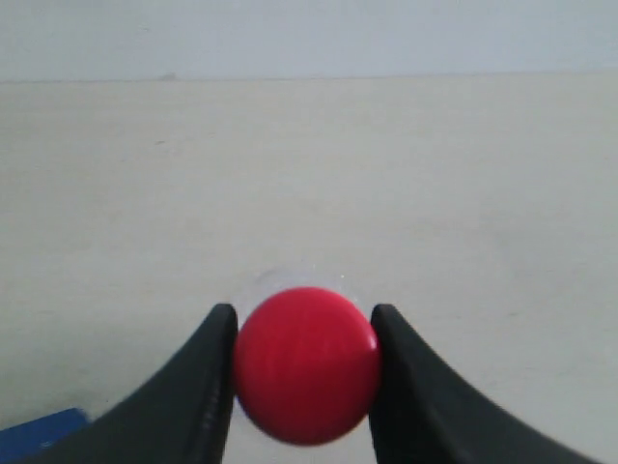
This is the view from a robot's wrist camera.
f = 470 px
I want the depth gap: how far behind the surface at column 83, row 380 is the surface at column 172, row 252, in centimetres?
Roughly 8.2 cm.

Can you tell if the surface at column 319, row 196 is closer to the camera than the binder at column 39, row 433? Write 1 for yes and 0 for no.
0

Need depth of the surface at column 564, row 254 from the camera. Answer in centimetres.
Roughly 42.3 cm.

Between the surface at column 615, row 419 and the surface at column 105, row 37, which is at greater depth?
The surface at column 105, row 37 is the farther one.

Give me the depth of the surface at column 529, row 47. Answer in centimetres.
57.1 cm from the camera.

